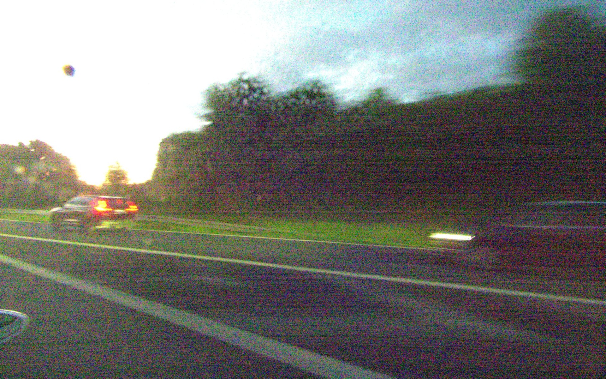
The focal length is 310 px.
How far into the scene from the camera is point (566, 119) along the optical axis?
15.1 m

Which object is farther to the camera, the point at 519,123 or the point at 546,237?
the point at 519,123

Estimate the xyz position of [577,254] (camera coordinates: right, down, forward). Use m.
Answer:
(5.24, 1.08, 5.93)

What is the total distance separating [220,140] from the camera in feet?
73.2

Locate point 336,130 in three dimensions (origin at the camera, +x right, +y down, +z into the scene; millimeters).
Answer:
(2009, -3735, 18613)

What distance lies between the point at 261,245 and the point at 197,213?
411 inches

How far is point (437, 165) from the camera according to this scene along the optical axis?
15.5 m

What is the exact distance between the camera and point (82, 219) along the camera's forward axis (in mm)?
13927

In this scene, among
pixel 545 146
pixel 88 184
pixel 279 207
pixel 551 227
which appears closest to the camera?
pixel 551 227

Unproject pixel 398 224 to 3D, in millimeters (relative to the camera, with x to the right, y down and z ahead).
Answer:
(4217, 1244, 13694)

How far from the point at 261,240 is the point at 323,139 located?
1013cm

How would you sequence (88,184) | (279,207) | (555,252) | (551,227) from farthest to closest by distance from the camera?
(88,184) > (279,207) > (551,227) > (555,252)

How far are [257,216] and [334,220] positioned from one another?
3.87 m

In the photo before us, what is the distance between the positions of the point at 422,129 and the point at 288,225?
8.66 meters

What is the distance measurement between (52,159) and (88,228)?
59.7 meters

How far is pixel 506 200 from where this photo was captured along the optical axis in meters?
14.1

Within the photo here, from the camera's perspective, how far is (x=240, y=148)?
2246 centimetres

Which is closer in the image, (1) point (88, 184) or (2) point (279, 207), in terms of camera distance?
(2) point (279, 207)

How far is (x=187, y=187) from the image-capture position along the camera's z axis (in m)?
24.9

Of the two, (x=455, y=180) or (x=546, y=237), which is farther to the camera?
(x=455, y=180)

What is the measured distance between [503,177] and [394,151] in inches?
204

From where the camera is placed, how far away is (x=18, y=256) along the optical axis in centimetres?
792

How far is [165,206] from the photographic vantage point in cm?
2209
